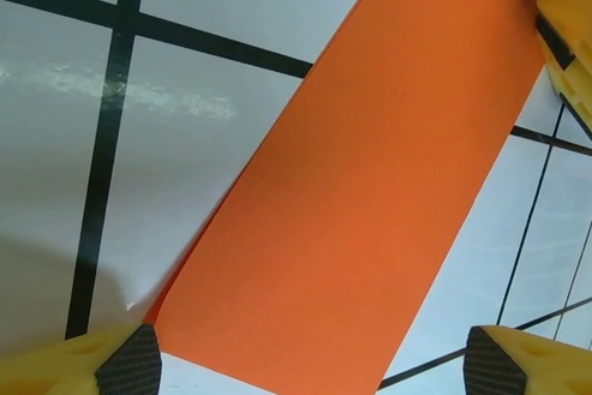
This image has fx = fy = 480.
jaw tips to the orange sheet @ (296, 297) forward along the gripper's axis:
1.3 inches.
